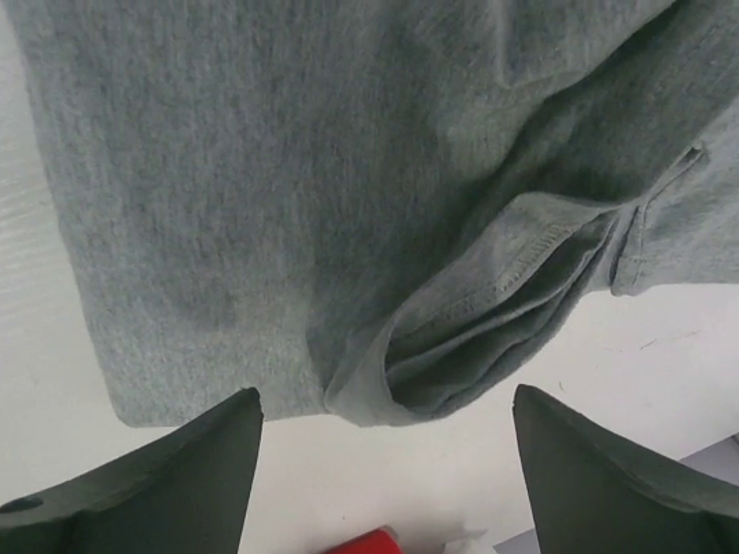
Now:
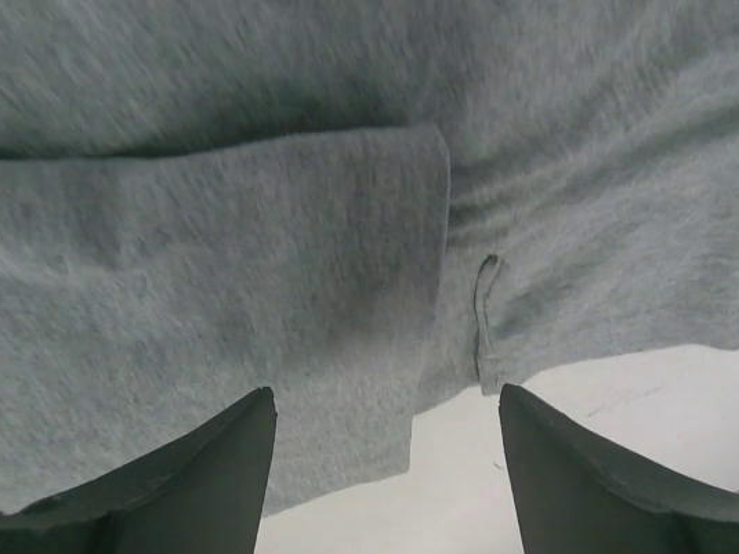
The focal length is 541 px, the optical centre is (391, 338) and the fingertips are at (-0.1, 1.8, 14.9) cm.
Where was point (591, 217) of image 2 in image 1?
out of view
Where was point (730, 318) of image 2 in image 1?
out of view
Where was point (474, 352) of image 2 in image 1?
[616, 254]
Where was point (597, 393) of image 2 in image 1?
[658, 325]
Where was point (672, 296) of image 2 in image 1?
out of view
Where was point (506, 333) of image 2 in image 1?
[657, 236]
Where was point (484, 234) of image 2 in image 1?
[716, 124]
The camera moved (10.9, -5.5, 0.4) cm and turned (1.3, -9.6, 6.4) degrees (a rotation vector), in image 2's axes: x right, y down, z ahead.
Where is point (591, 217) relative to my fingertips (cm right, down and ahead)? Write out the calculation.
Same point in image 1: out of view, so can't triangulate
Estimated depth: about 19.6 cm
Right of the camera = (x - centre x) * depth / focal length = (591 - 391) * 19.6 / 541 = 7.2 cm
Down from the camera = (y - centre y) * depth / focal length = (217 - 338) * 19.6 / 541 = -4.4 cm
Offset = (right, down, depth) - fingertips = (7.2, -4.4, 19.6) - (-0.1, 1.8, 14.9) = (7.3, -6.2, 4.7) cm
Is that point where the fingertips would close? no
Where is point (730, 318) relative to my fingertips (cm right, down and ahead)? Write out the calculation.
Same point in image 1: out of view, so can't triangulate
Estimated depth: about 24.0 cm
Right of the camera: about 15.2 cm
Down from the camera: about -0.9 cm
Offset = (right, down, depth) - fingertips = (15.2, -0.9, 24.0) - (-0.1, 1.8, 14.9) = (15.3, -2.7, 9.1) cm
Is that point where the fingertips would close? no
